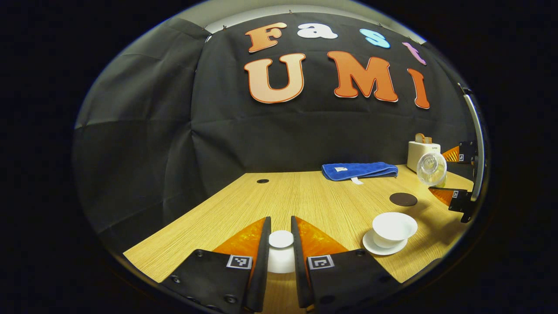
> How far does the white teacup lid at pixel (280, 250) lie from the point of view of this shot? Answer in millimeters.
approximately 90 millimeters
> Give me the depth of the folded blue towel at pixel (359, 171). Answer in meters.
approximately 0.56 meters
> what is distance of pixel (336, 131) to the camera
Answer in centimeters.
approximately 62 centimeters
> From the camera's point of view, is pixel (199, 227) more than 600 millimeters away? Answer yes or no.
no
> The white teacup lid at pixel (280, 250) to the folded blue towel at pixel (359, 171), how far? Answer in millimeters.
approximately 591 millimeters
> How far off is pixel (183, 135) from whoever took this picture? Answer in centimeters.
approximately 58 centimeters
